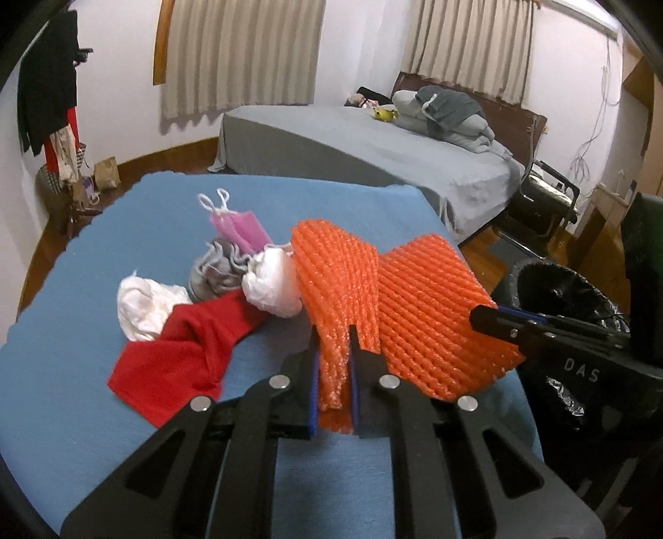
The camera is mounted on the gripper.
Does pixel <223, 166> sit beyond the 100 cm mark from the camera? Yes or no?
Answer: yes
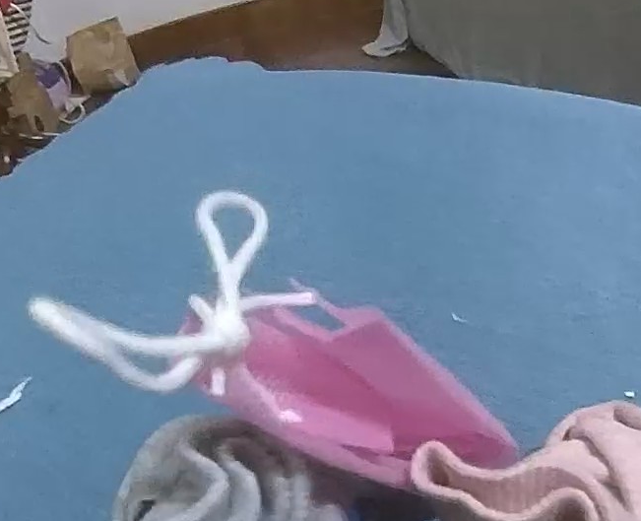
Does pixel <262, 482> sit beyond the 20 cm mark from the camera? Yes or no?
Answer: no
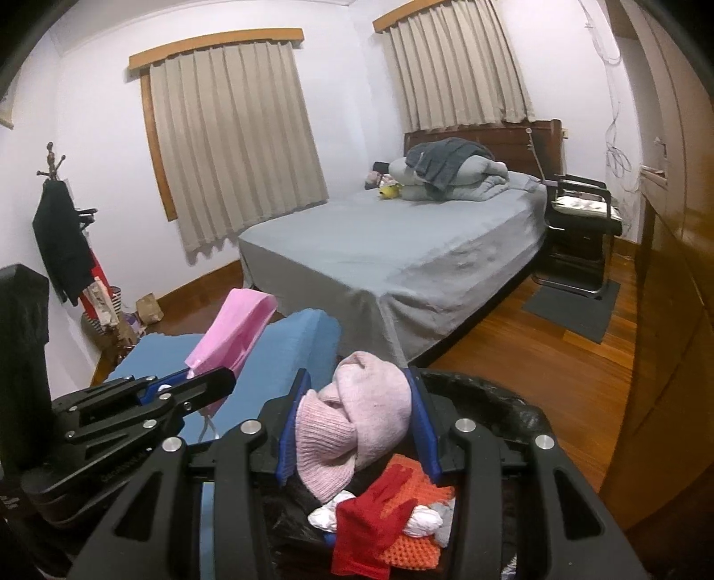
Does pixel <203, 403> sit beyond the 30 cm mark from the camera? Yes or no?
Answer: no
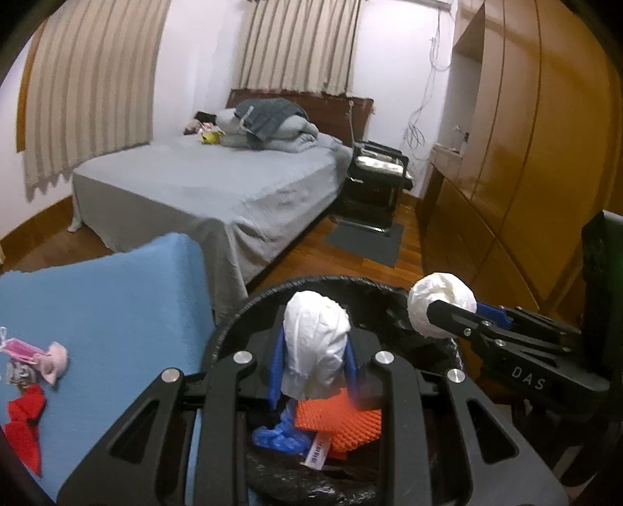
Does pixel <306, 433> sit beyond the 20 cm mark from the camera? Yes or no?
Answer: yes
